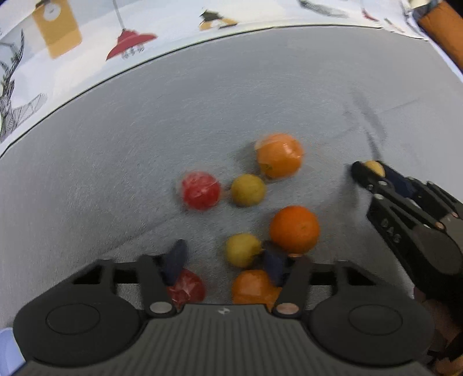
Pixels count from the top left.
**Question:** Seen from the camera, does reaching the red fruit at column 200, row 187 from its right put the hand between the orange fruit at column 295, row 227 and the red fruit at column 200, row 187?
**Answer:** yes

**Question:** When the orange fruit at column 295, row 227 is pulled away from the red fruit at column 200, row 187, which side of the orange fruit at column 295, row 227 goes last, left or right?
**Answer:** left

